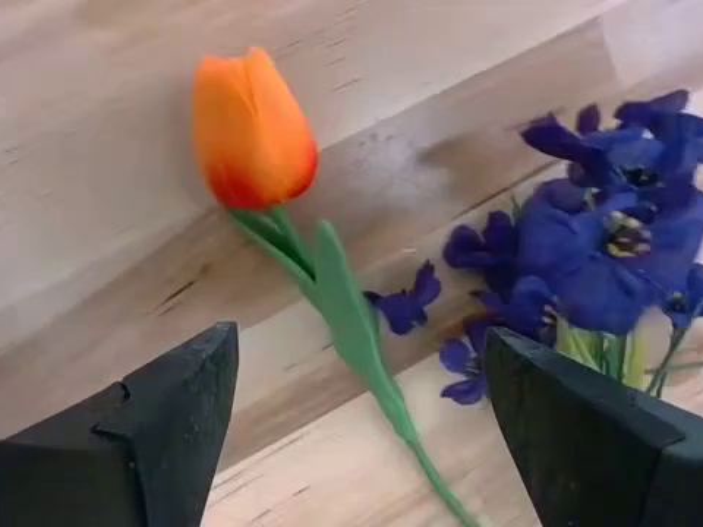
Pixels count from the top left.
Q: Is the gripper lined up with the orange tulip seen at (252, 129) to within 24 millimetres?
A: no
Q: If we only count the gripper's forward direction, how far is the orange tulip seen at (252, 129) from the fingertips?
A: approximately 1.3 inches
